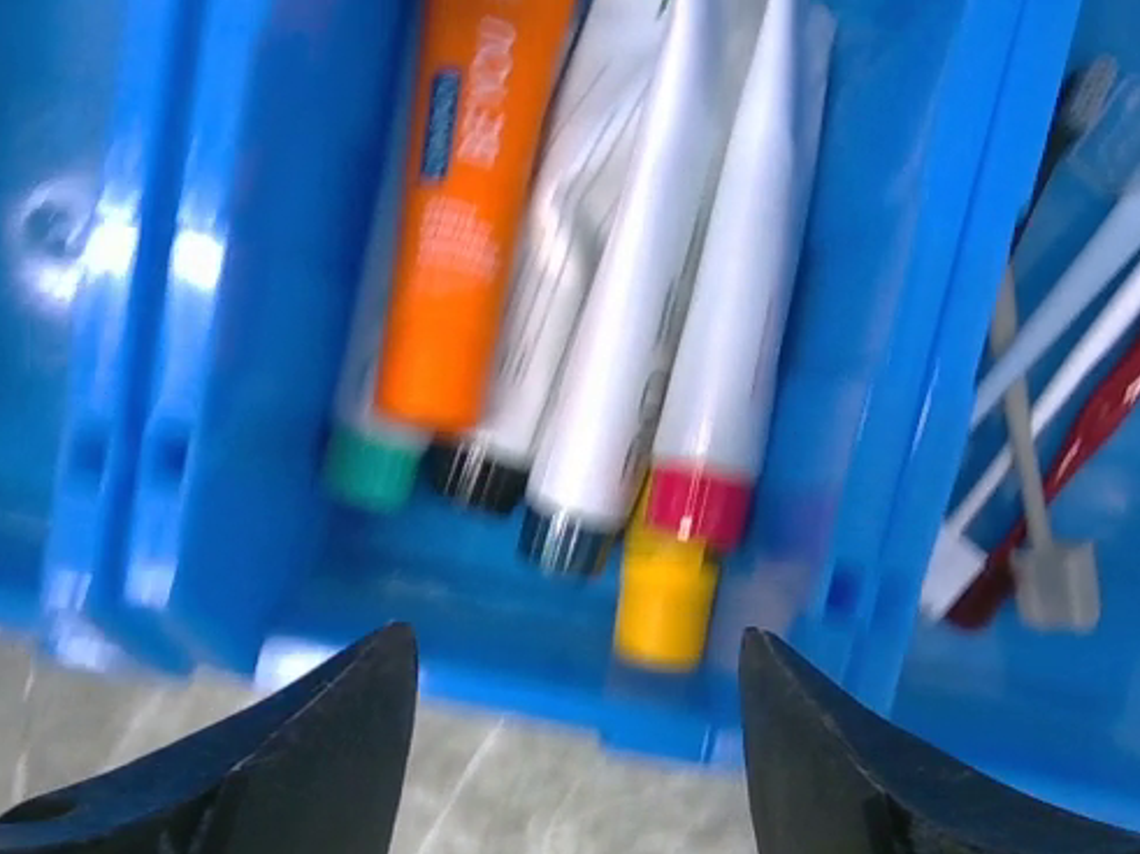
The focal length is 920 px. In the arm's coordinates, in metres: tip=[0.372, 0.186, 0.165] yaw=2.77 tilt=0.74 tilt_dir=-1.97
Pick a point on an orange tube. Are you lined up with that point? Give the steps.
Orange tube: pixel (491, 38)
Spot straight below the gripper: (581, 549)
Offset right in the picture ≈ -0.024 m
Offset up in the picture ≈ 0.138 m
Picture right, in the arm's axes = (cos(yaw), sin(yaw)) = (cos(2.77), sin(2.77)) = (-0.932, 0.363)
Picture up, in the arm's axes = (-sin(yaw), cos(yaw)) = (-0.363, -0.932)
Move = offset right · picture right + offset up · picture up = -0.024 · (-0.932, 0.363) + 0.138 · (-0.363, -0.932) = (-0.028, -0.137) m
Goal = tip + move = (0.372, 0.186) + (-0.028, -0.137) = (0.344, 0.049) m
Length of the move = √((-0.028)² + (-0.137)²) = 0.140 m
Lined up (within 0.02 m)? 0.140 ≥ 0.02, so no
